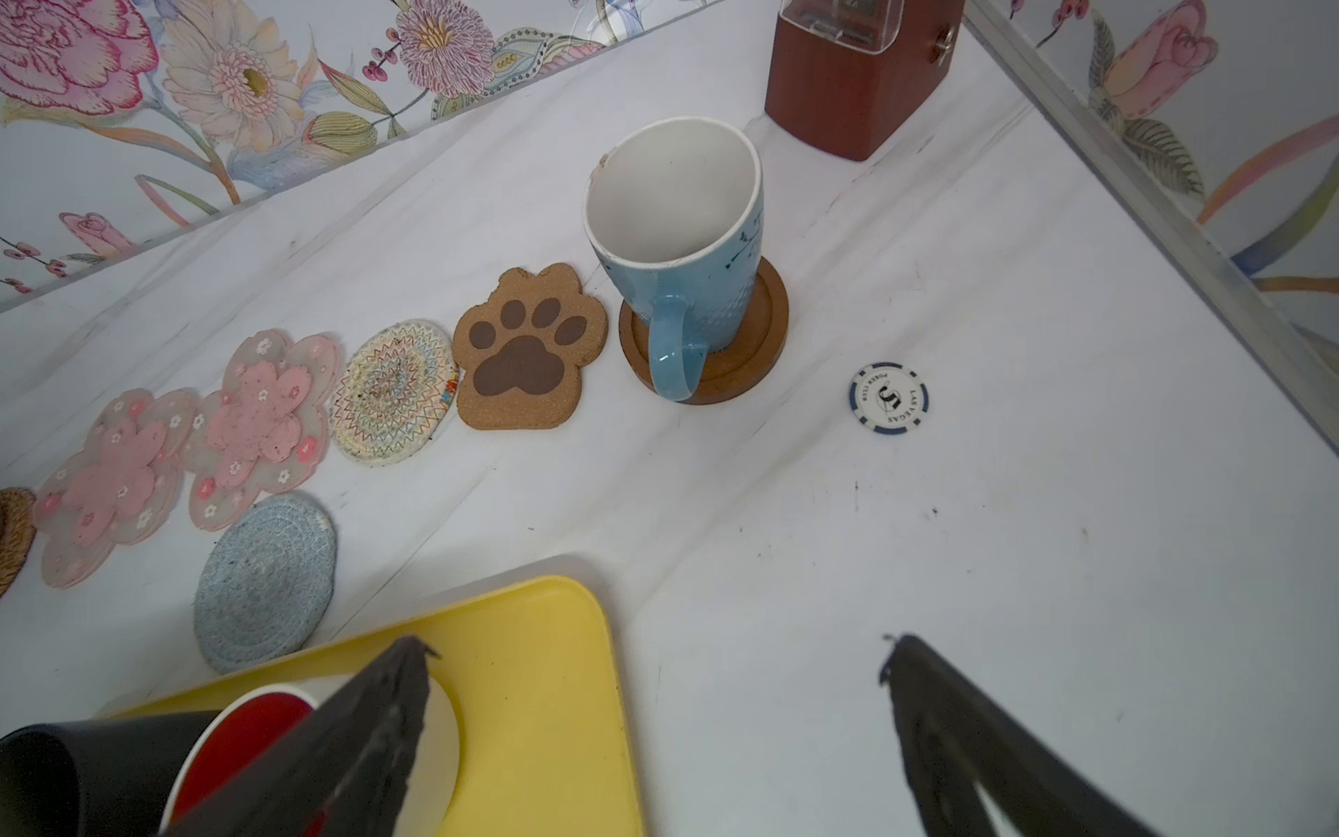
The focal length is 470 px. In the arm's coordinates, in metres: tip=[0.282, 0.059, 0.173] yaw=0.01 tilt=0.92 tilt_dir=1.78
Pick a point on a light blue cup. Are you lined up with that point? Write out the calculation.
Light blue cup: pixel (671, 213)
Spot straight below the gripper: (725, 638)
Gap right in the picture ~ -0.009 m
Gap up in the picture ~ 0.200 m
Picture right, in the arm's axes = (cos(yaw), sin(yaw)) = (cos(0.01), sin(0.01)) = (1.000, 0.010)
Picture up, in the arm's axes = (-sin(yaw), cos(yaw)) = (-0.010, 1.000)
Move = gap right * picture right + gap up * picture up = -0.009 * (1.000, 0.010) + 0.200 * (-0.010, 1.000) = (-0.011, 0.200) m
Goal = tip + move = (0.282, 0.059) + (-0.011, 0.200) = (0.271, 0.259) m
Length of the move = sqrt((-0.011)**2 + 0.200**2) = 0.200 m
Lined up (within 0.02 m)? 0.200 >= 0.02, so no
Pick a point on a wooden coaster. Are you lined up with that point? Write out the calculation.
Wooden coaster: pixel (741, 364)
Spot straight below the gripper: (725, 638)
Gap right in the picture ~ 0.020 m
Gap up in the picture ~ 0.140 m
Picture right, in the arm's axes = (cos(yaw), sin(yaw)) = (cos(0.01), sin(0.01)) = (1.000, 0.010)
Picture up, in the arm's axes = (-sin(yaw), cos(yaw)) = (-0.010, 1.000)
Move = gap right * picture right + gap up * picture up = 0.020 * (1.000, 0.010) + 0.140 * (-0.010, 1.000) = (0.019, 0.140) m
Goal = tip + move = (0.282, 0.059) + (0.019, 0.140) = (0.301, 0.199) m
Length of the move = sqrt(0.019**2 + 0.140**2) = 0.141 m
Lined up (within 0.02 m)? 0.141 >= 0.02, so no
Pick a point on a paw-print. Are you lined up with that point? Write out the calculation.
Paw-print: pixel (523, 344)
Spot straight below the gripper: (725, 638)
Gap right in the picture ~ -0.129 m
Gap up in the picture ~ 0.176 m
Picture right, in the arm's axes = (cos(yaw), sin(yaw)) = (cos(0.01), sin(0.01)) = (1.000, 0.010)
Picture up, in the arm's axes = (-sin(yaw), cos(yaw)) = (-0.010, 1.000)
Move = gap right * picture right + gap up * picture up = -0.129 * (1.000, 0.010) + 0.176 * (-0.010, 1.000) = (-0.131, 0.175) m
Goal = tip + move = (0.282, 0.059) + (-0.131, 0.175) = (0.151, 0.234) m
Length of the move = sqrt((-0.131)**2 + 0.175**2) = 0.219 m
Lined up (within 0.02 m)? 0.219 >= 0.02, so no
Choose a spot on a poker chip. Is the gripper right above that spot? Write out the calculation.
Poker chip: pixel (890, 396)
Spot straight below the gripper: (725, 638)
Gap right in the picture ~ 0.100 m
Gap up in the picture ~ 0.115 m
Picture right, in the arm's axes = (cos(yaw), sin(yaw)) = (cos(0.01), sin(0.01)) = (1.000, 0.010)
Picture up, in the arm's axes = (-sin(yaw), cos(yaw)) = (-0.010, 1.000)
Move = gap right * picture right + gap up * picture up = 0.100 * (1.000, 0.010) + 0.115 * (-0.010, 1.000) = (0.099, 0.116) m
Goal = tip + move = (0.282, 0.059) + (0.099, 0.116) = (0.381, 0.175) m
Length of the move = sqrt(0.099**2 + 0.116**2) = 0.153 m
Lined up (within 0.02 m)? 0.153 >= 0.02, so no
